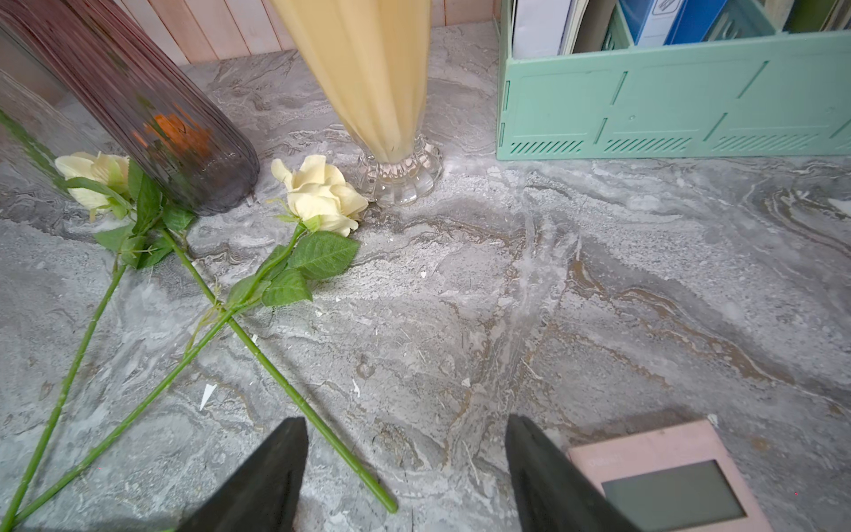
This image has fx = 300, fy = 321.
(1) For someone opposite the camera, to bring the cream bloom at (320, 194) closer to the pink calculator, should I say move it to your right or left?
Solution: left
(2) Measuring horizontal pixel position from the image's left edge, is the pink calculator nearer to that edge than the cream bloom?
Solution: no
